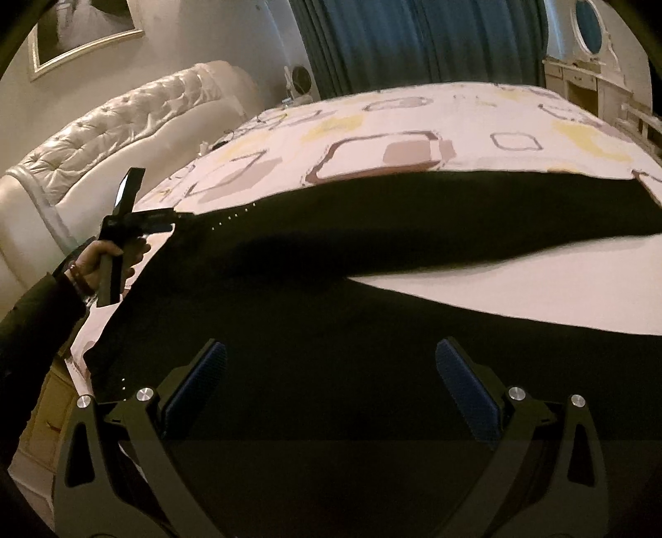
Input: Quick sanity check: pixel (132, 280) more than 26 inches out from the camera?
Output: No
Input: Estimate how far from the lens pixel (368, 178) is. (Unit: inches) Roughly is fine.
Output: ~13 inches
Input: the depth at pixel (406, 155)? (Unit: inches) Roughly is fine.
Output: ~16 inches
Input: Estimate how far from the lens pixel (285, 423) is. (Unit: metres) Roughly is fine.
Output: ~0.14 metres
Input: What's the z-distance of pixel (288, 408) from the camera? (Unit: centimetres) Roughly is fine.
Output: ~15 centimetres
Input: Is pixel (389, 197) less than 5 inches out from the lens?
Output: No
